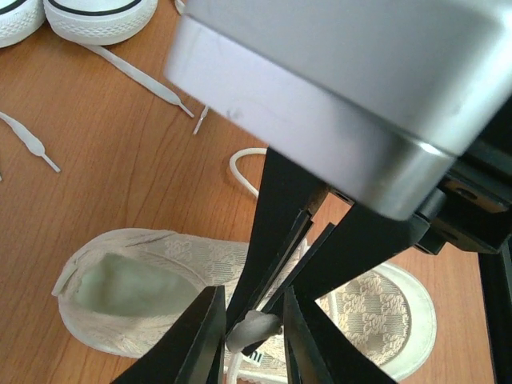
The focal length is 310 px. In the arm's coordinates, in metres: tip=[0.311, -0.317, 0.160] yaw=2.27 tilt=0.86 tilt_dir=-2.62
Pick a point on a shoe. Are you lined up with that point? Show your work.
Shoe: pixel (22, 18)
Going straight down, the gripper lands at: (246, 309)
Error right in the image ≈ -0.176 m
Error up in the image ≈ 0.233 m
Image right, in the arm's axes = (cos(yaw), sin(yaw)) = (cos(2.27), sin(2.27)) = (-0.644, 0.765)
Image up, in the arm's axes = (-sin(yaw), cos(yaw)) = (-0.765, -0.644)
Move = error right × image right + error up × image up = -0.176 × (-0.644, 0.765) + 0.233 × (-0.765, -0.644) = (-0.065, -0.285) m
Goal = tip + move = (0.311, -0.317) + (-0.065, -0.285) = (0.246, -0.602) m
Distance to move = √((-0.065)² + (-0.285)²) = 0.292 m
Lined up (within 0.02 m)? 0.292 ≥ 0.02, so no
